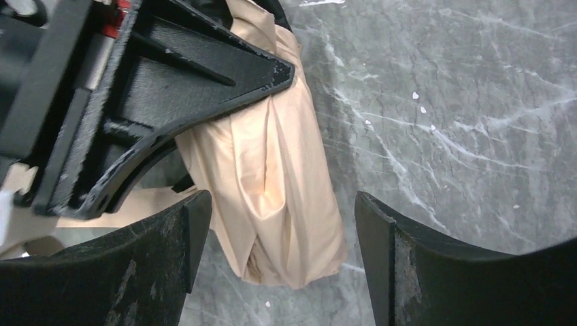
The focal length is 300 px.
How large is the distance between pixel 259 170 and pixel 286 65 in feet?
0.187

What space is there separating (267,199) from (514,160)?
0.164 metres

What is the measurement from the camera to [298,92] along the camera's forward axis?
0.517 ft

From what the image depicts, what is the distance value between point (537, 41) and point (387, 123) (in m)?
0.105

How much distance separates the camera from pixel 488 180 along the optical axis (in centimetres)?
19.3

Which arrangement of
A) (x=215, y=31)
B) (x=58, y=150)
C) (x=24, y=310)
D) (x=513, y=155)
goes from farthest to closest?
1. (x=513, y=155)
2. (x=215, y=31)
3. (x=58, y=150)
4. (x=24, y=310)

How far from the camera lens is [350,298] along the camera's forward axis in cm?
20.7

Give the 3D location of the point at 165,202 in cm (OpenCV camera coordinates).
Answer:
(-9.7, 3.1, 22.1)

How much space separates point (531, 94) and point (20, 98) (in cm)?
26.4

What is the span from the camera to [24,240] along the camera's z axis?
0.121 meters

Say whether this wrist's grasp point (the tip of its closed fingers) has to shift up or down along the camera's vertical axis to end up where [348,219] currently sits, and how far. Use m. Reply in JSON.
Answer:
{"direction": "down", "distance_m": 0.022}

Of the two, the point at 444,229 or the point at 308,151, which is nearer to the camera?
the point at 308,151

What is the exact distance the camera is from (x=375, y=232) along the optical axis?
0.111 m

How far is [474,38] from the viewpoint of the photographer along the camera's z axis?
0.624ft

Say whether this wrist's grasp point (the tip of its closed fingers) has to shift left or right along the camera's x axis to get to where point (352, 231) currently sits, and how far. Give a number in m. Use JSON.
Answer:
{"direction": "right", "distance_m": 0.047}

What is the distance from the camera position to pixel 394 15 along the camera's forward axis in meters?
0.196

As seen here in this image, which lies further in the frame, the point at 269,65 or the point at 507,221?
the point at 507,221

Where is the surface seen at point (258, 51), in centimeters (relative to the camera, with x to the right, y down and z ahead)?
(-1.8, -5.6, 14.9)

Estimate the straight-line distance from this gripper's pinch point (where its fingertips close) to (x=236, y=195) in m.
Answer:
0.023

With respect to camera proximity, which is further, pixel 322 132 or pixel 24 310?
pixel 322 132

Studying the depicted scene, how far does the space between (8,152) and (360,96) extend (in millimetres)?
180

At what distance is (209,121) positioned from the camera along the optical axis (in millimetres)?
149

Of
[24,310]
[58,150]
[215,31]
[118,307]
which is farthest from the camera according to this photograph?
[215,31]

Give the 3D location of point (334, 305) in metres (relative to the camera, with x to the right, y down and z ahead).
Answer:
(0.029, 0.102, 0.209)

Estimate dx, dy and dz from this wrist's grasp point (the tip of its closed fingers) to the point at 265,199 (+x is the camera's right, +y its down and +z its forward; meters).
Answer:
(-0.008, 0.000, -0.003)

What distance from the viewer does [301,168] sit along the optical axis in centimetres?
14.9

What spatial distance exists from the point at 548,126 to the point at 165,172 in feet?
0.861
